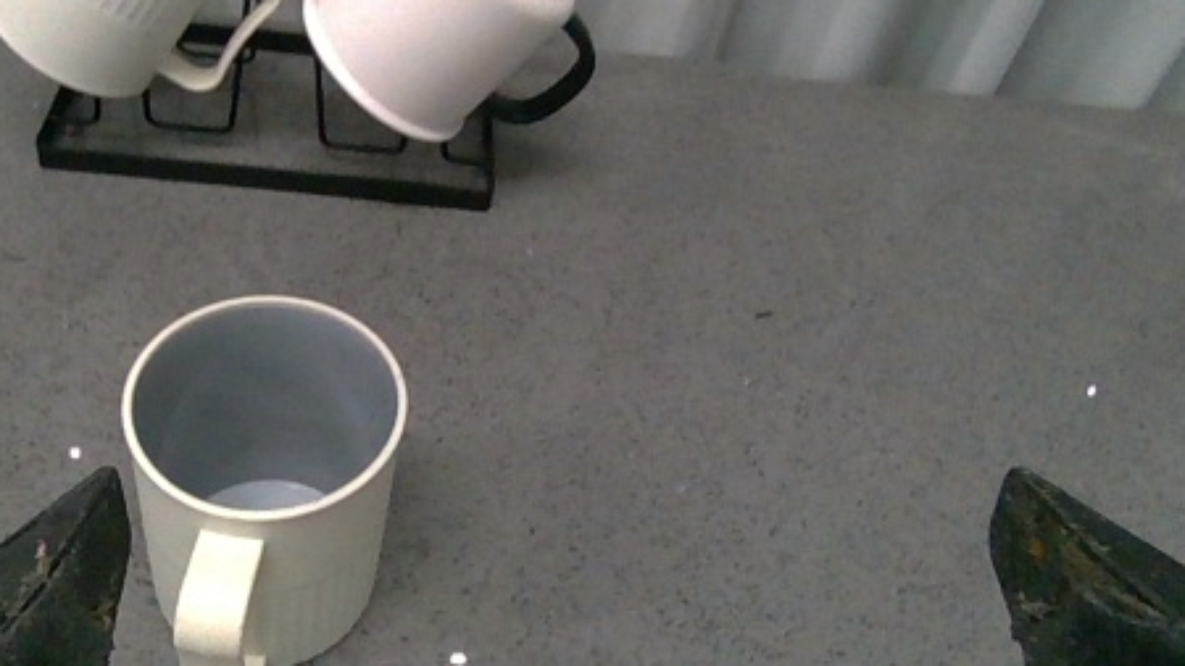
check: width of the cup at [262, 411] < 9.5 centimeters?
[A] Yes
[B] No
-> [A] Yes
From the camera, how far is the cup at [262, 411]?
[A] 36.5 centimeters
[B] 53.3 centimeters
-> [A] 36.5 centimeters
What's the real length of the cup at [262, 411], longest dimension?
[A] 2.6 centimeters
[B] 11.7 centimeters
[C] 1.2 centimeters
[D] 5.5 centimeters
-> [B] 11.7 centimeters
